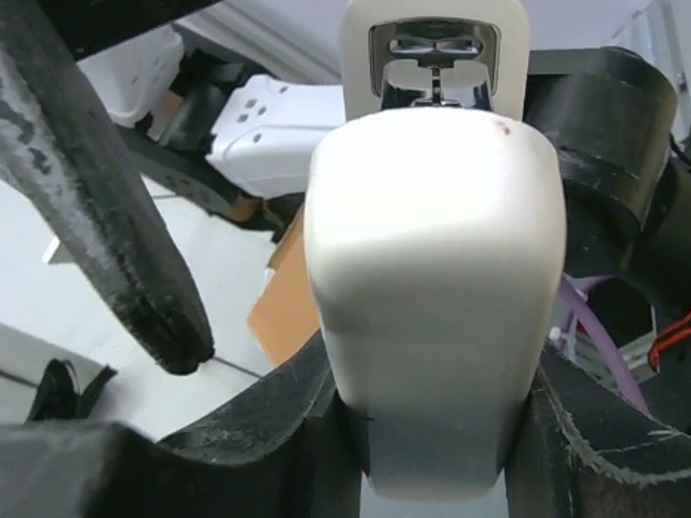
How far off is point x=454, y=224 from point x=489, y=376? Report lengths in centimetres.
2.8 centimeters
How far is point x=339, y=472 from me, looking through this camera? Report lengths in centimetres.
8.9 centimeters
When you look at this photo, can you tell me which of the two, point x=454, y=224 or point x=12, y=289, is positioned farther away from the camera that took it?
point x=12, y=289
